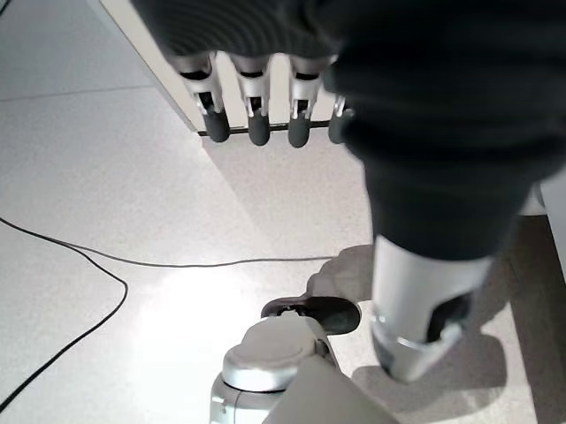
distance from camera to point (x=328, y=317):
507 millimetres.
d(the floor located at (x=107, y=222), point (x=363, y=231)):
554 millimetres.
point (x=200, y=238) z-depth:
582 millimetres.
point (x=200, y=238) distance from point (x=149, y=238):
109 millimetres.
